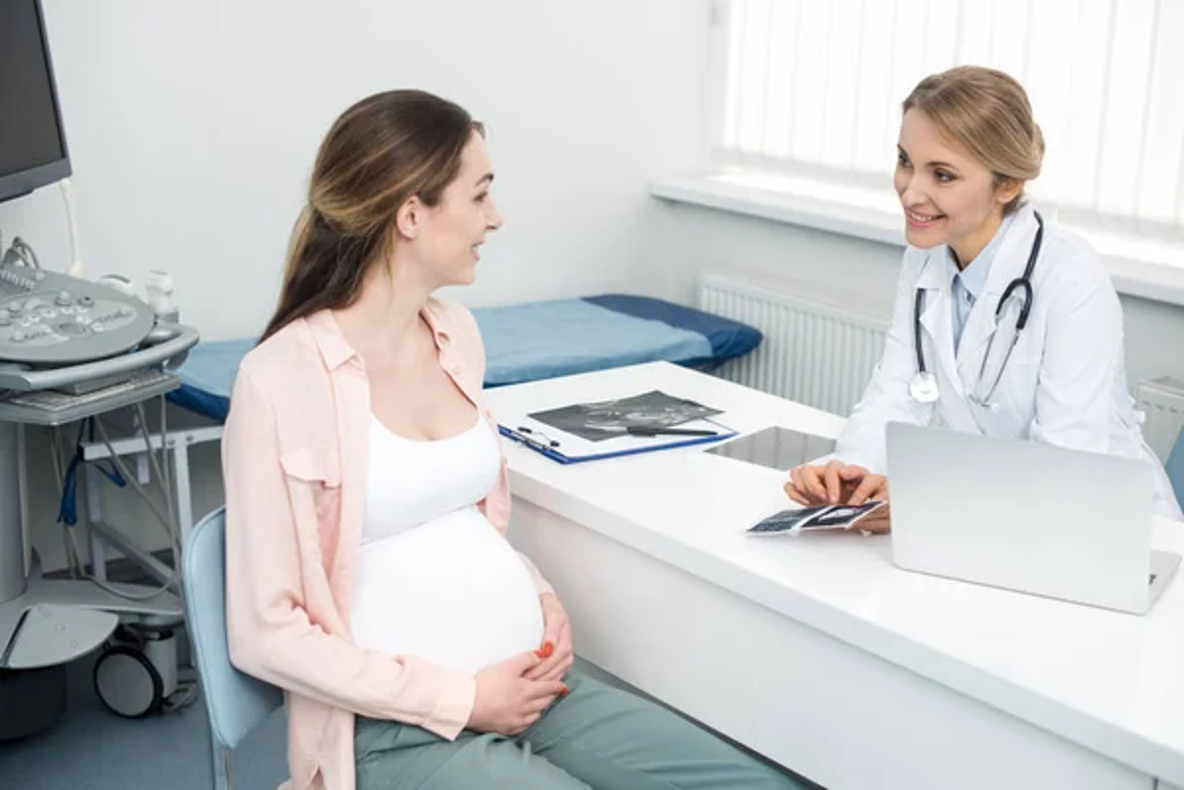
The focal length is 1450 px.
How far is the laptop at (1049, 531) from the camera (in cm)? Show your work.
Opposite edges: (889, 506), (1177, 558)
Physical size ≈ 30.0 cm
Apparent size = sqrt((1177 - 889)^2 + (558 - 506)^2) = 293 px
Distance from the camera = focal length * physical size / apparent size = 1450 * 30.0 / 293 = 148.5 cm
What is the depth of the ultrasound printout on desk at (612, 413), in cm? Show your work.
Opposite edges: (535, 421), (720, 411)
Physical size ≈ 27.6 cm
Apparent size = sqrt((720 - 535)^2 + (421 - 411)^2) = 185 px
Distance from the camera = focal length * physical size / apparent size = 1450 * 27.6 / 185 = 216.3 cm
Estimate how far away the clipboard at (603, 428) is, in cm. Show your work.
Opposite edges: (514, 442), (722, 411)
Physical size ≈ 30.1 cm
Apparent size = sqrt((722 - 514)^2 + (442 - 411)^2) = 210 px
Distance from the camera = focal length * physical size / apparent size = 1450 * 30.1 / 210 = 207.8 cm
